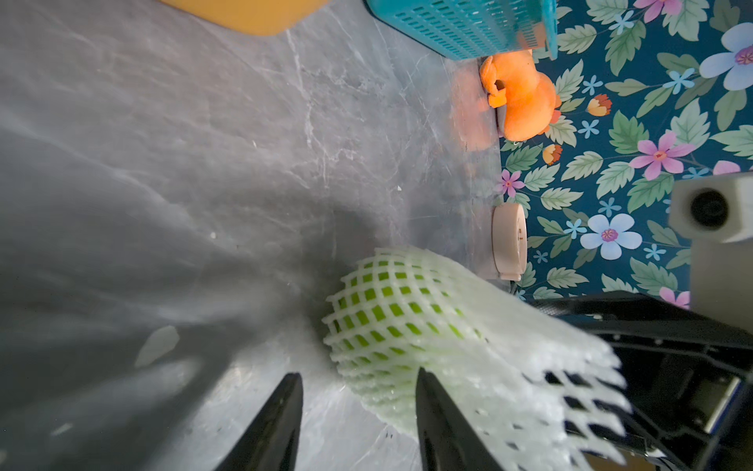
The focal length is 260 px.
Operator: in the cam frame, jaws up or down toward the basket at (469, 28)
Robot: up
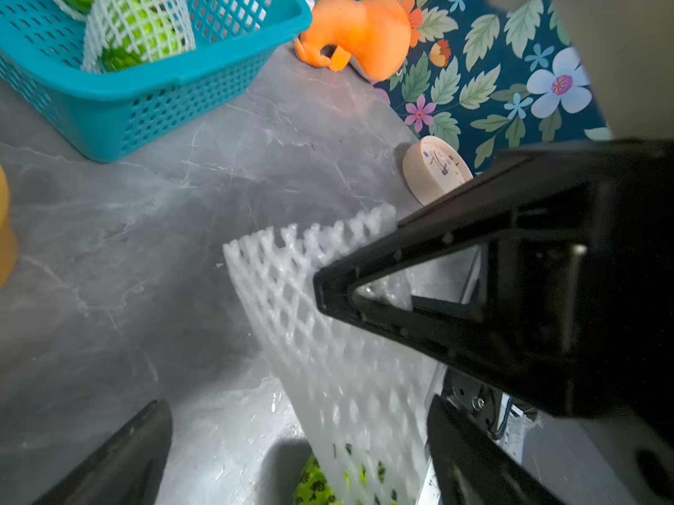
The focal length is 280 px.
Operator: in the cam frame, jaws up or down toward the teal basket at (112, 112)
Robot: up
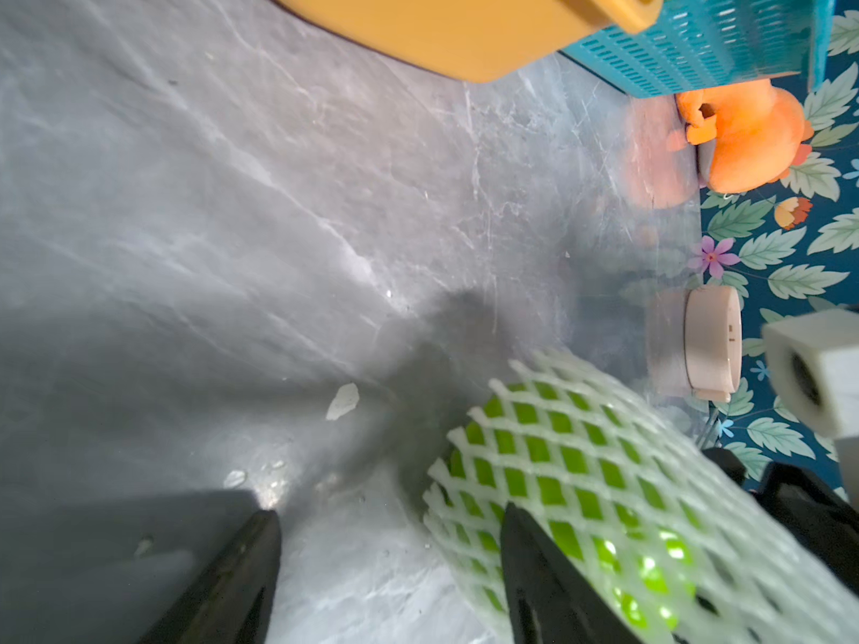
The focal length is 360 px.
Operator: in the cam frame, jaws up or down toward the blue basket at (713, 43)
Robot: up
